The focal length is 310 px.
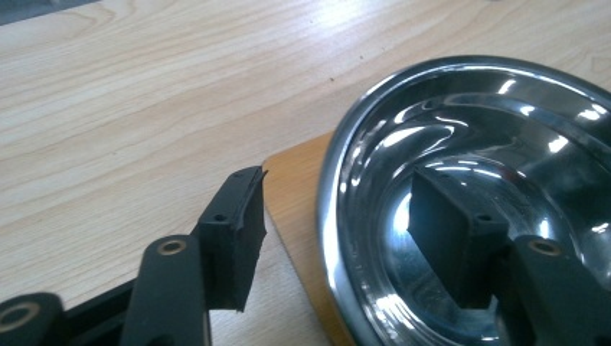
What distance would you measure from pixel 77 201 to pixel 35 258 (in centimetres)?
2.8

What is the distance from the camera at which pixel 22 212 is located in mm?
141

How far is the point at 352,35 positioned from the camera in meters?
0.198

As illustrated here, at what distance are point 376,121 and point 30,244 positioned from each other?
0.155m

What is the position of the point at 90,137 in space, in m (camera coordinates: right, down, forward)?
(-0.111, -0.018, 0.159)

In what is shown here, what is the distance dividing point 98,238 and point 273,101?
4.19 inches

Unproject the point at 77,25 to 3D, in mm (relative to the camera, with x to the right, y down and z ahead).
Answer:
(-143, -92, 193)

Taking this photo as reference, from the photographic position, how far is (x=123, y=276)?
0.130 m

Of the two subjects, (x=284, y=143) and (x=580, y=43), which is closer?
(x=284, y=143)

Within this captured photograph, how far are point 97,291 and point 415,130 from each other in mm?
142

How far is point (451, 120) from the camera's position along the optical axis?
0.117 meters

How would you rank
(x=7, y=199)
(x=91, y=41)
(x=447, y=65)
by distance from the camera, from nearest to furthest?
1. (x=447, y=65)
2. (x=7, y=199)
3. (x=91, y=41)

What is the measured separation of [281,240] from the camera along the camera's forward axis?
139 millimetres

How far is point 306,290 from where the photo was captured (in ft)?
0.424

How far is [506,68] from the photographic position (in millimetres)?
114

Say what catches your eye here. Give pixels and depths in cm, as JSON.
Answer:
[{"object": "shiny steel bowl", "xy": [467, 130], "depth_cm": 12.1}, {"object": "small wooden coaster", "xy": [294, 189], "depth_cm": 14.8}]

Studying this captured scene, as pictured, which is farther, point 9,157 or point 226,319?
point 9,157

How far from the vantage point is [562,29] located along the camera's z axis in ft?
0.683
